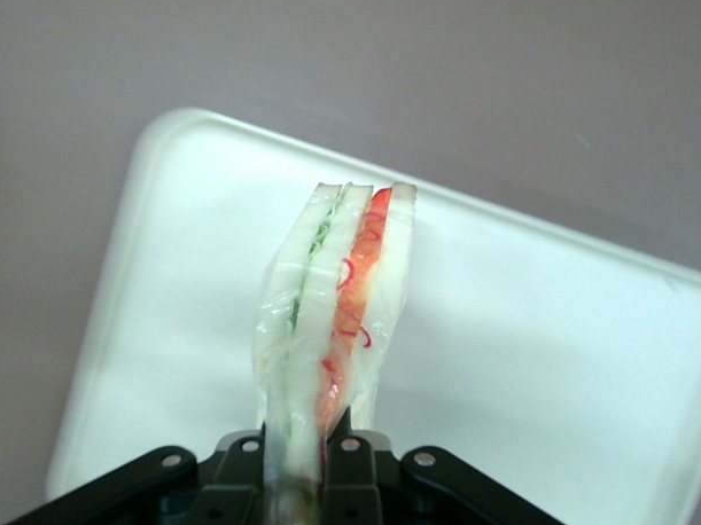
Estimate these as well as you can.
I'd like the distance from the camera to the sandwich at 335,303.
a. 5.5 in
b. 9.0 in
a

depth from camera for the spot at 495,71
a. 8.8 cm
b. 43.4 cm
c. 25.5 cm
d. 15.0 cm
c

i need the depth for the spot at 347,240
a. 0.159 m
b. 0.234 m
a

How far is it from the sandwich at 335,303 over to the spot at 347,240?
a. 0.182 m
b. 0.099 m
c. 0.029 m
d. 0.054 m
c

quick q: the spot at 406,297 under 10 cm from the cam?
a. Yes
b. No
b

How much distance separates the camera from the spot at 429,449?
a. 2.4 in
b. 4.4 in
b

